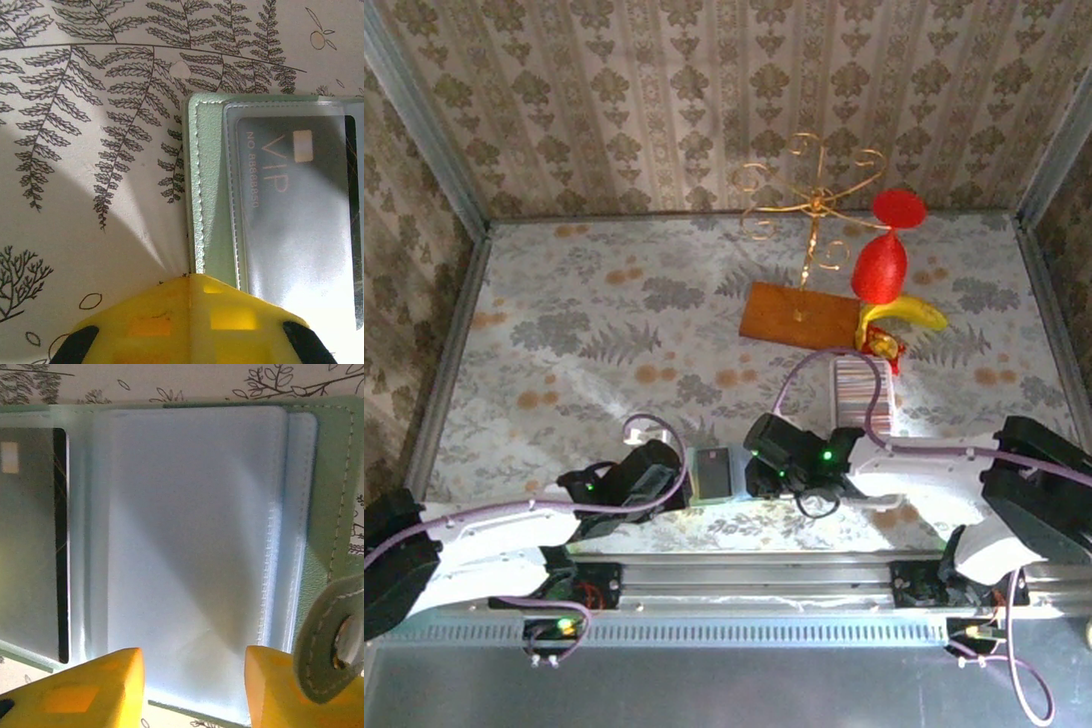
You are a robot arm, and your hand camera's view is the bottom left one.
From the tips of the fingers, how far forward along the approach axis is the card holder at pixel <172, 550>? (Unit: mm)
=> 20 mm.
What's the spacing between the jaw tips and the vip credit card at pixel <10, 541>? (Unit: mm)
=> 84 mm.
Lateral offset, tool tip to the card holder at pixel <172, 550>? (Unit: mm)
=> Left by 6 mm.
